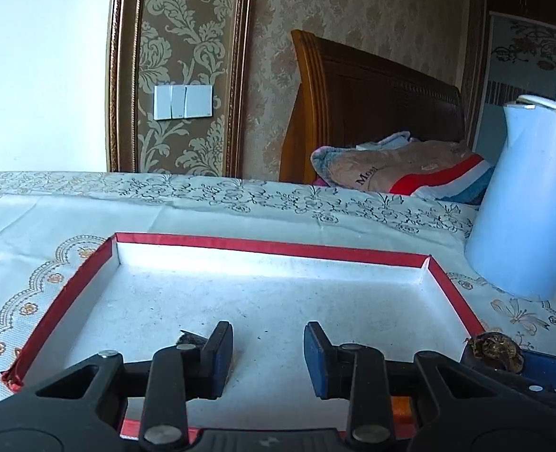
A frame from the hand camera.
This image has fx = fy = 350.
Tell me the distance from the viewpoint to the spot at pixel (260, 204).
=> 0.51 m
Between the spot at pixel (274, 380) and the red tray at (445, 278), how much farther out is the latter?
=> 0.08 m
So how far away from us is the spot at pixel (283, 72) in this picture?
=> 1.16 m
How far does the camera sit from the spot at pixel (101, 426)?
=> 0.05 m
